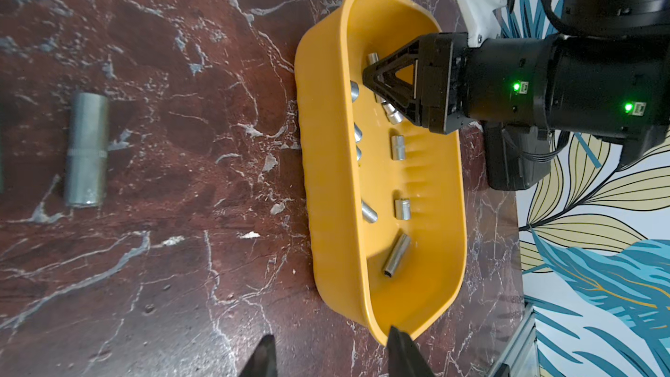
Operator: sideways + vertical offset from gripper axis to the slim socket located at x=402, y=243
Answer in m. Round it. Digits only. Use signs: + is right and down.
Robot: (0.07, 0.13)
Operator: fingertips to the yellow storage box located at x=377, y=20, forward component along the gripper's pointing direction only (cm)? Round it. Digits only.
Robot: 23
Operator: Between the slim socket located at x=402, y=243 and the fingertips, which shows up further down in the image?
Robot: the fingertips
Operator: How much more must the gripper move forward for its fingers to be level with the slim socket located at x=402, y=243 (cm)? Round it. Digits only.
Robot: 20
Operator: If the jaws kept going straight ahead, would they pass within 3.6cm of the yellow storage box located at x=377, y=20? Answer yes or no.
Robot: no
